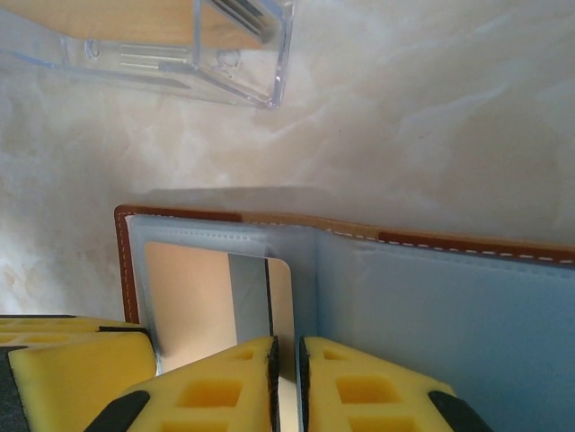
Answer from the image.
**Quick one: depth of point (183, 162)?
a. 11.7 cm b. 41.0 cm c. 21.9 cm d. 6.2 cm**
a. 11.7 cm

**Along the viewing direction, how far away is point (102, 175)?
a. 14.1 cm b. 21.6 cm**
a. 14.1 cm

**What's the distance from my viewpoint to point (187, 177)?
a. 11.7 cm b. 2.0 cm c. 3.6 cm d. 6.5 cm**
a. 11.7 cm

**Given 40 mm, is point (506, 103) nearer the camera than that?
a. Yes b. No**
b. No

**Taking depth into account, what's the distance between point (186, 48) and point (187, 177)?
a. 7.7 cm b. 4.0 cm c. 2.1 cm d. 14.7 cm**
b. 4.0 cm

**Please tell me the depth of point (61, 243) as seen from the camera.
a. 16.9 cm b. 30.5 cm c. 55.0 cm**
a. 16.9 cm

